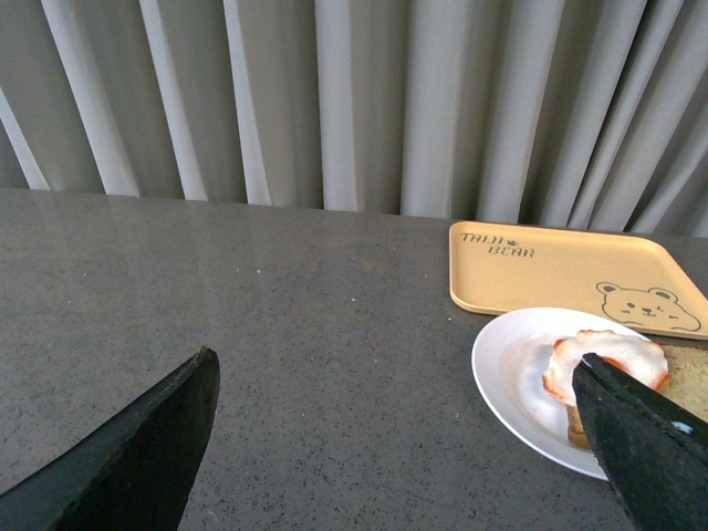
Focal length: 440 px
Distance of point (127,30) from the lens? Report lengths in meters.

0.660

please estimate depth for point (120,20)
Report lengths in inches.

25.7

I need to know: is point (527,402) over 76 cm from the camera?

no

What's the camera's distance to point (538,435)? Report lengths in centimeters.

35.1

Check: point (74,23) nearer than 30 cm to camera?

no

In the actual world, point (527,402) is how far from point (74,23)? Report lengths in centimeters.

76.3

